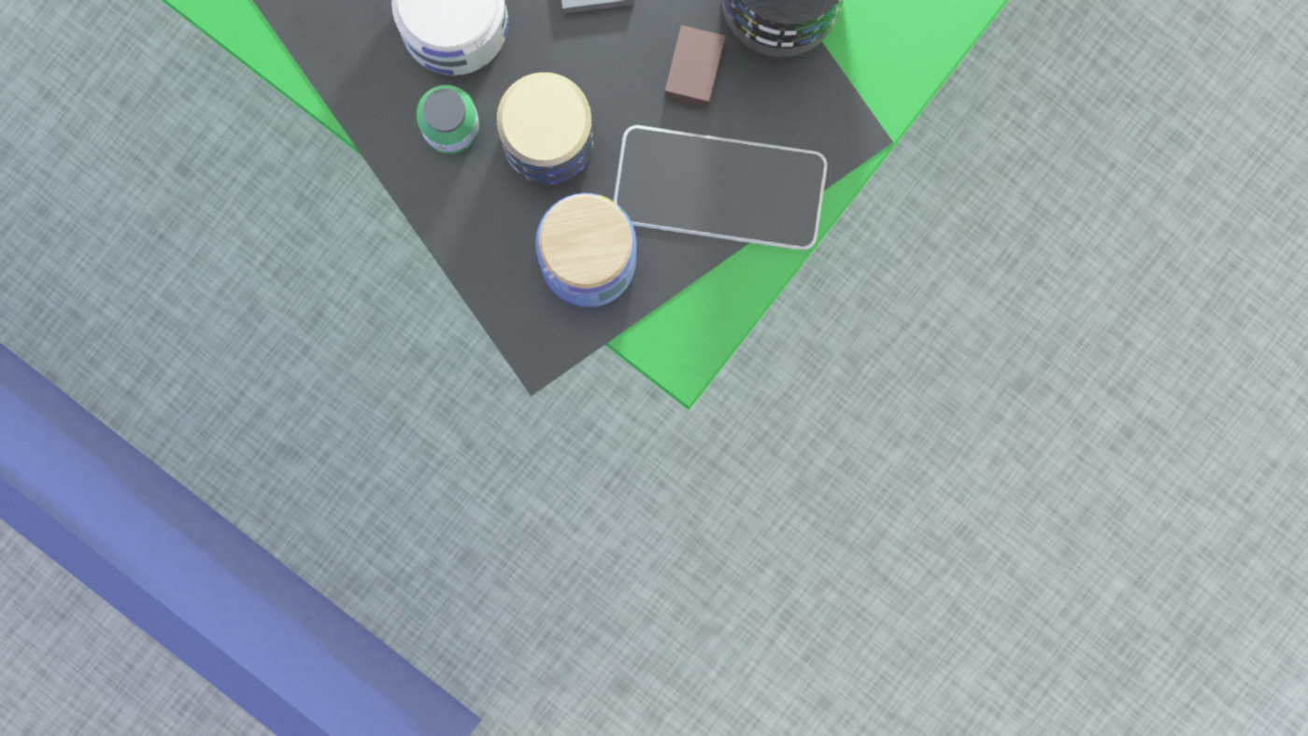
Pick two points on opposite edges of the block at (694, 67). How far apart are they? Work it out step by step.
True size ≈ 5.2 cm
Opposite edges: (686, 101), (703, 31)
Apparent size = √((703 − 686)² + (101 − 31)²) = 72 px
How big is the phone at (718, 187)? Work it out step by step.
True size ≈ 15.0 cm
Opposite edges: (617, 173), (822, 202)
Apparent size = √((822 − 617)² + (202 − 173)²) = 207 px
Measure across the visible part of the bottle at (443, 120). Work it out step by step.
True size ≈ 4.1 cm
Opposite edges: (422, 130), (475, 107)
Apparent size = √((475 − 422)² + (130 − 107)²) = 58 px
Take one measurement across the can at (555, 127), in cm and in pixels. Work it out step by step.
True size ≈ 6.5 cm
Opposite edges: (499, 135), (591, 122)
Apparent size = √((591 − 499)² + (135 − 122)²) = 93 px
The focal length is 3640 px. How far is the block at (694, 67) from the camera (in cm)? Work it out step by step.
Depth = focal length × true size / apparent size = 3640 × 5.2 / 72 = 262.9 cm
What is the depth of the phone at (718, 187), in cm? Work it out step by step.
Depth = focal length × true size / apparent size = 3640 × 15.0 / 207 = 263.8 cm
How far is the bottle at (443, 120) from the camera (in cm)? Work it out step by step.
Depth = focal length × true size / apparent size = 3640 × 4.1 / 58 = 257.3 cm
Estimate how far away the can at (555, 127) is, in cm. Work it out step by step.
Depth = focal length × true size / apparent size = 3640 × 6.5 / 93 = 254.4 cm
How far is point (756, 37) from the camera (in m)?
2.60
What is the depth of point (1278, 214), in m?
3.42
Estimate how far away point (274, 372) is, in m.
3.41
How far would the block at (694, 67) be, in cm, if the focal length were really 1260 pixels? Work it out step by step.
Depth = focal length × true size / apparent size = 1260 × 5.2 / 72 = 91.0 cm
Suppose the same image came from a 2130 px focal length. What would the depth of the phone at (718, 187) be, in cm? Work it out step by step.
Depth = focal length × true size / apparent size = 2130 × 15.0 / 207 = 154.3 cm
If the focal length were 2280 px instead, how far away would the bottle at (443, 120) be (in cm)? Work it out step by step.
Depth = focal length × true size / apparent size = 2280 × 4.1 / 58 = 161.2 cm
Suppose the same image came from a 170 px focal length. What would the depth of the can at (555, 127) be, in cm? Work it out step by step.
Depth = focal length × true size / apparent size = 170 × 6.5 / 93 = 11.9 cm
